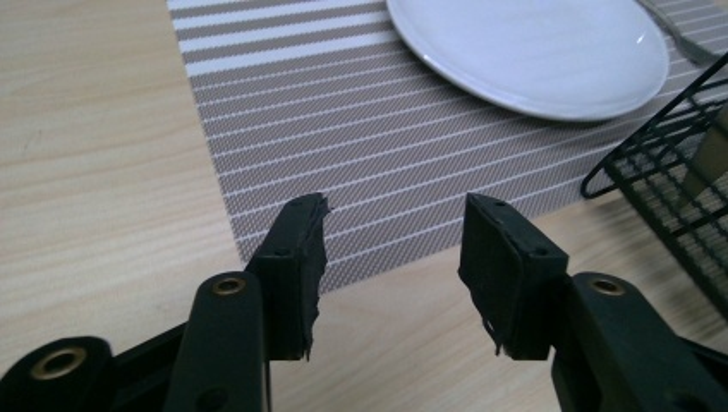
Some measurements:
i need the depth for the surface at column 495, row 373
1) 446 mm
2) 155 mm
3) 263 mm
2
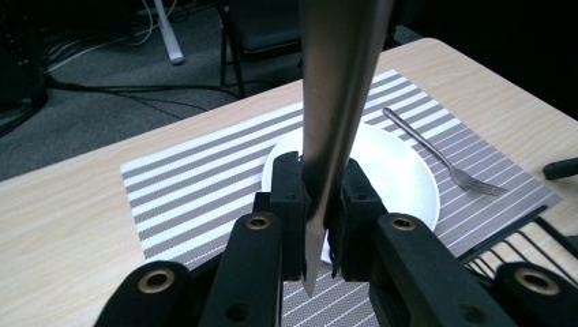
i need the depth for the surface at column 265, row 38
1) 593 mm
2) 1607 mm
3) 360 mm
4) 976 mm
4
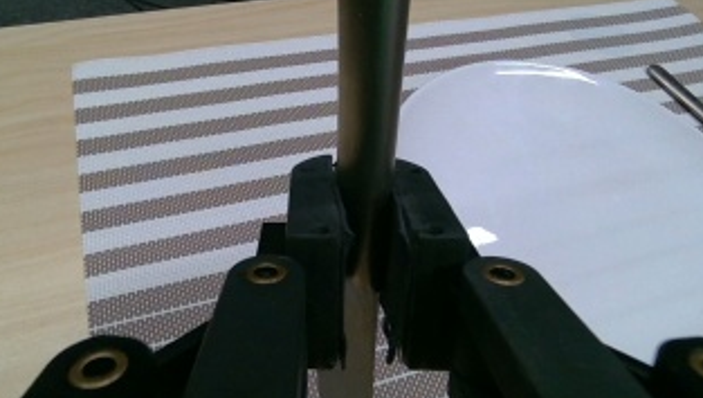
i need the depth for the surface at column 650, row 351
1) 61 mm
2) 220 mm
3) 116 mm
2
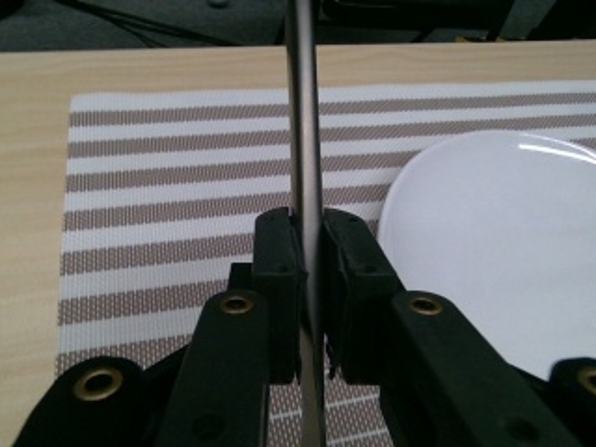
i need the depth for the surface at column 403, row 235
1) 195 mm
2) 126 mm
1
